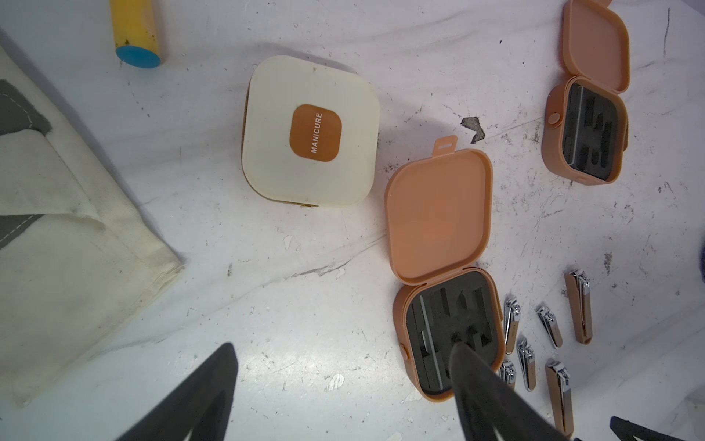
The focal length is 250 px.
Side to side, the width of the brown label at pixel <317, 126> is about 4 centimeters.
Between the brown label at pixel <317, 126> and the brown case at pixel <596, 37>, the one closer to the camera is the brown label.
